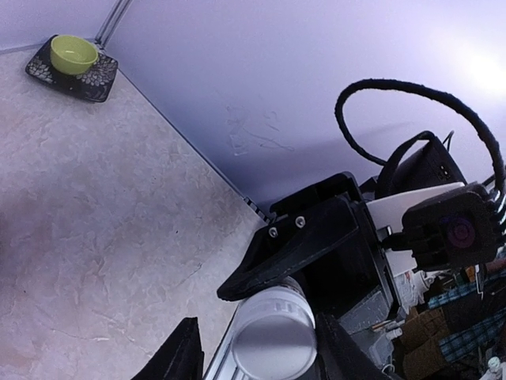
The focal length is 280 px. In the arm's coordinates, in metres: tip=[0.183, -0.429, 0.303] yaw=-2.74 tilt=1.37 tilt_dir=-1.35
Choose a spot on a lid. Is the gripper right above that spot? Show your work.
Lid: pixel (274, 347)
Spot straight below the gripper: (257, 328)
Gap right in the picture: about 0.000 m
Gap up in the picture: about -0.010 m
Picture right, in the arm's axes = (cos(yaw), sin(yaw)) = (cos(-2.74), sin(-2.74)) = (-0.920, -0.391)
Picture up, in the arm's axes = (-sin(yaw), cos(yaw)) = (0.391, -0.920)
Move = gap right * picture right + gap up * picture up = 0.000 * (-0.920, -0.391) + (-0.010) * (0.391, -0.920) = (-0.004, 0.009) m
Goal = tip + move = (0.183, -0.429) + (-0.004, 0.009) = (0.179, -0.420) m
Distance to move = sqrt((-0.004)^2 + 0.009^2) = 0.010 m
Lined up (within 0.02 m)? 0.010 < 0.02, so yes
